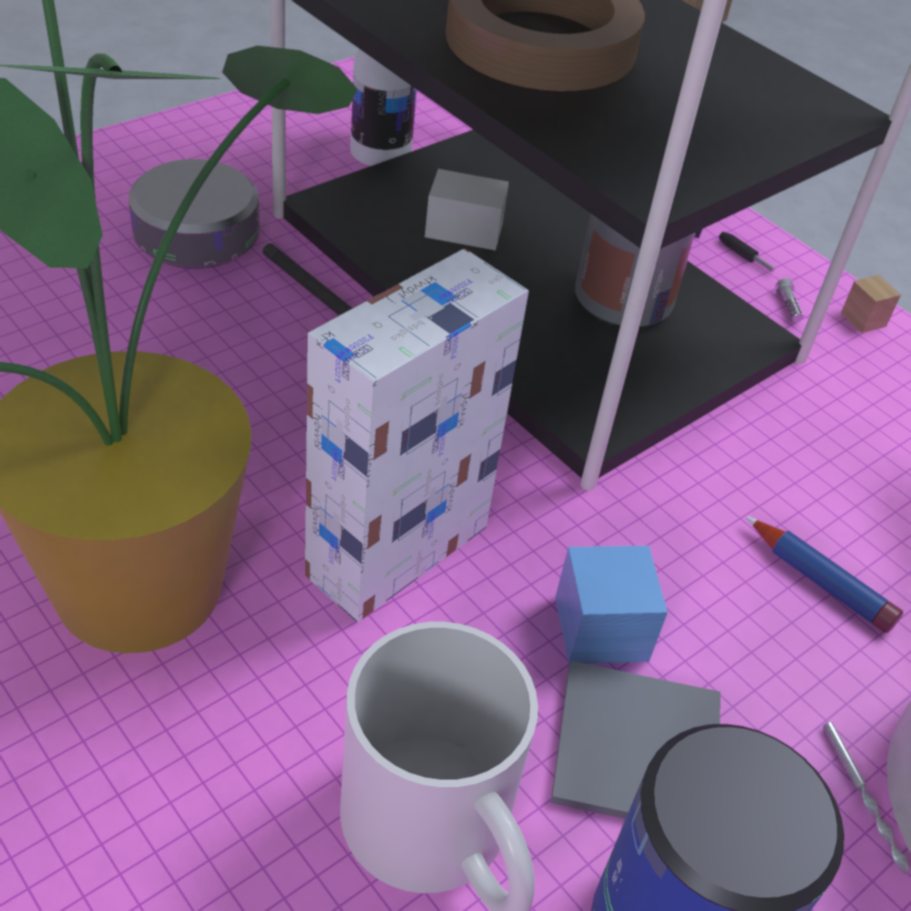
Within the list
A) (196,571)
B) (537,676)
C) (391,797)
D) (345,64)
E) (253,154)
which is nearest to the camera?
(391,797)

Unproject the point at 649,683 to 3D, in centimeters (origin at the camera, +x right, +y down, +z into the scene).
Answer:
(9.5, 11.2, 58.3)

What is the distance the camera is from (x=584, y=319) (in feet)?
2.514

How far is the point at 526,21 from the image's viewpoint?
694mm

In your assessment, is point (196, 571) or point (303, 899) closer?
point (303, 899)

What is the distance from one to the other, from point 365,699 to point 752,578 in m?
0.251

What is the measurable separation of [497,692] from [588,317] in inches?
13.08

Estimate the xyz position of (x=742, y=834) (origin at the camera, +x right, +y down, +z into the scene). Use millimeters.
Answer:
(101, 134, 418)

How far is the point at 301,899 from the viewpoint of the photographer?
1.634 ft

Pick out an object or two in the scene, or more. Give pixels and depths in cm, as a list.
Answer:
- cube (609, 604): 57.0 cm
- pen (306, 280): 77.5 cm

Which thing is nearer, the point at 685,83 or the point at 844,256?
the point at 685,83

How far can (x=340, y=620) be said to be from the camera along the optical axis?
599 mm

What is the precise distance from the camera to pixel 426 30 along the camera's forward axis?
67.4cm

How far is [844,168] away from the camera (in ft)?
7.209

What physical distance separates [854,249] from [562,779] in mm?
1677

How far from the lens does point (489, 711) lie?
51.7 cm

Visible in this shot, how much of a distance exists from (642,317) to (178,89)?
164.4 centimetres

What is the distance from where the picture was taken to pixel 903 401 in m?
0.762
